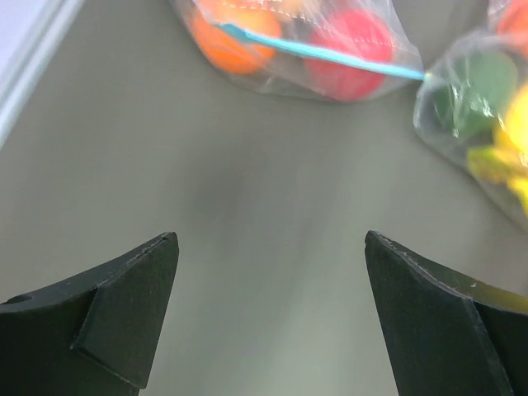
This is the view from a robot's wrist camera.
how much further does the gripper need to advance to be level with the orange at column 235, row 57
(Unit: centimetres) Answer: 19.2
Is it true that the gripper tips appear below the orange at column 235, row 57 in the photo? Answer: yes
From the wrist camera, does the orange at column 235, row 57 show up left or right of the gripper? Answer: left
